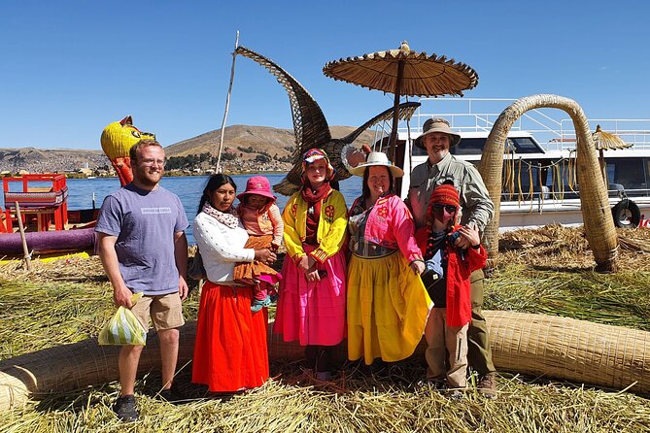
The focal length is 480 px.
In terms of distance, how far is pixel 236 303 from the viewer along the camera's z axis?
3.00 metres

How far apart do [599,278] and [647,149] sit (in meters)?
9.55

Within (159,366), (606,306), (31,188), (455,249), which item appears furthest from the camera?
(31,188)

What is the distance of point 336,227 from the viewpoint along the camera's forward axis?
3080 mm

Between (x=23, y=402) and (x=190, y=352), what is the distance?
105 cm

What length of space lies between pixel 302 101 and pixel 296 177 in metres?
0.88

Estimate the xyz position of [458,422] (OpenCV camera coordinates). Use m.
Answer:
(0.74, 1.14, 2.67)

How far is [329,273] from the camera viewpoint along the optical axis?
310 centimetres

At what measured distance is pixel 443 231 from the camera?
290 centimetres

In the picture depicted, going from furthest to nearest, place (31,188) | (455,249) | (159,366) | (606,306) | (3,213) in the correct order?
(31,188) → (3,213) → (606,306) → (159,366) → (455,249)

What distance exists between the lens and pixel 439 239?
288 cm

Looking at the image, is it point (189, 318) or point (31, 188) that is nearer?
point (189, 318)

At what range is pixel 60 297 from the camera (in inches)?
213

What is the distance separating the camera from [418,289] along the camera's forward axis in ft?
9.62

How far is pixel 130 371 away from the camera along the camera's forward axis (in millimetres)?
2758

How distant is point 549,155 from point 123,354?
11.2 m

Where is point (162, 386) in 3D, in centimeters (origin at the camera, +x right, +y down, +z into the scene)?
(-104, 110, 309)

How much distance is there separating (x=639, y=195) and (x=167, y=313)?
13.1m

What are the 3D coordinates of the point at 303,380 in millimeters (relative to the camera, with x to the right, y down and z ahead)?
(-147, 1126, 3311)

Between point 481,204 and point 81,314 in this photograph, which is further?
point 81,314

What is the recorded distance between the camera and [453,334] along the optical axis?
289cm

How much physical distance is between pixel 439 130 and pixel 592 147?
3.88 metres

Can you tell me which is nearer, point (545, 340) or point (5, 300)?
point (545, 340)
